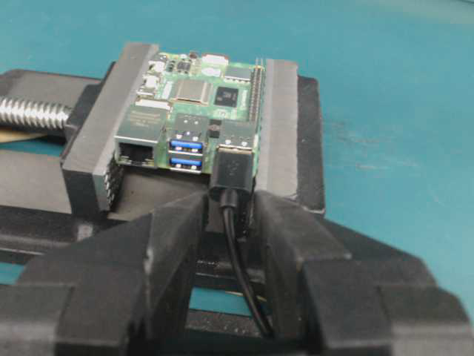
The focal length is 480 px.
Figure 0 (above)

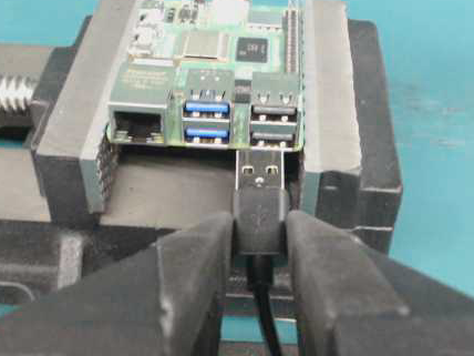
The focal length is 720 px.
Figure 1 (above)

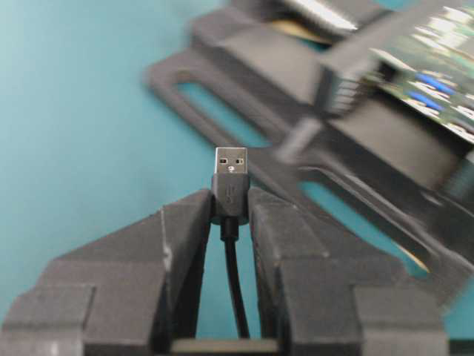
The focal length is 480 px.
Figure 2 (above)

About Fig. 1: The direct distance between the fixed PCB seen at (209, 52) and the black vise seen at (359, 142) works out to 0.062 metres.
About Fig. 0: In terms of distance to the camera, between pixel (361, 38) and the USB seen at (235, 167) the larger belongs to pixel (361, 38).
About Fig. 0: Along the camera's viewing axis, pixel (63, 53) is 0.338 metres out.
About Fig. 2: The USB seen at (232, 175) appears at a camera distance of 0.166 metres.
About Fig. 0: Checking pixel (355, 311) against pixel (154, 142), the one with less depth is pixel (355, 311).
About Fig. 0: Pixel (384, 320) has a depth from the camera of 0.069 metres.
